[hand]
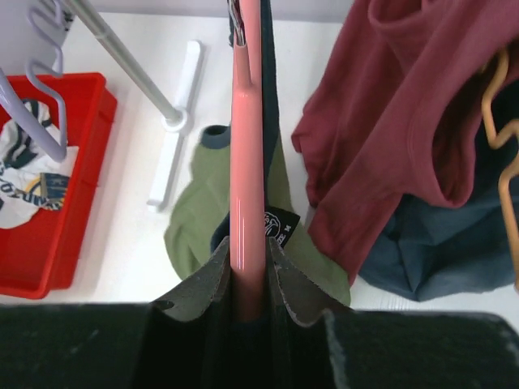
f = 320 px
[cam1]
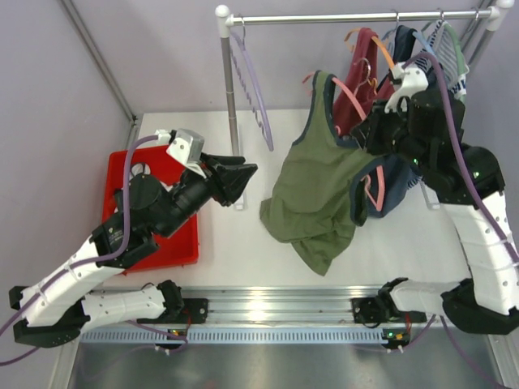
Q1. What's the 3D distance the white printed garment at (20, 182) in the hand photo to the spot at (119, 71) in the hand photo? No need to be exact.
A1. 12 in

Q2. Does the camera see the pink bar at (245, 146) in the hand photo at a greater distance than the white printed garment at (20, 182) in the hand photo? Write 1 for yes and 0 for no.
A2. 0

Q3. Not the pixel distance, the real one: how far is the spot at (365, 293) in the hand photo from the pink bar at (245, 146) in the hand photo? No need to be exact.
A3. 18 in

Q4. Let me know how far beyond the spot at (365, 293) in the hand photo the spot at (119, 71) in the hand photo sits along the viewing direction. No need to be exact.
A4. 9 in

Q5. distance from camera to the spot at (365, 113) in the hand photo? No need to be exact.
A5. 15 in

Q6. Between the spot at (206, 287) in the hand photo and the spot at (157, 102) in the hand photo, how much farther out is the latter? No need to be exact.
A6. 18 in

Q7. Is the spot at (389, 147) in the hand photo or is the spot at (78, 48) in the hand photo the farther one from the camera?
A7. the spot at (78, 48) in the hand photo

